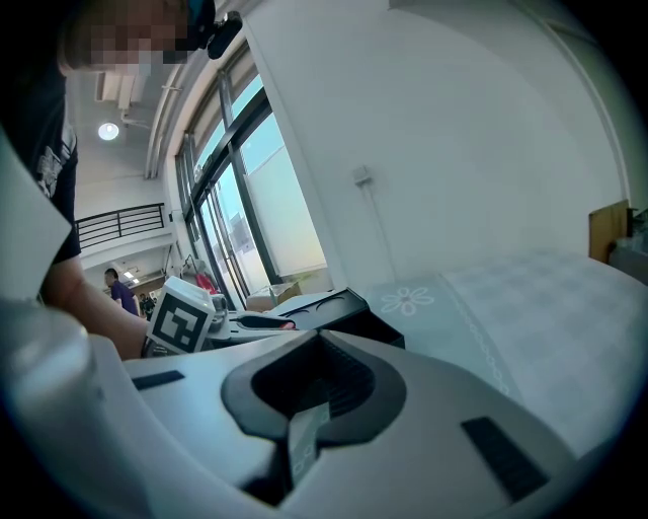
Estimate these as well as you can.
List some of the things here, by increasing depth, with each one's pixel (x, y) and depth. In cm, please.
- black plastic box: [345, 311]; 32.7 cm
- cardboard box: [267, 298]; 115.2 cm

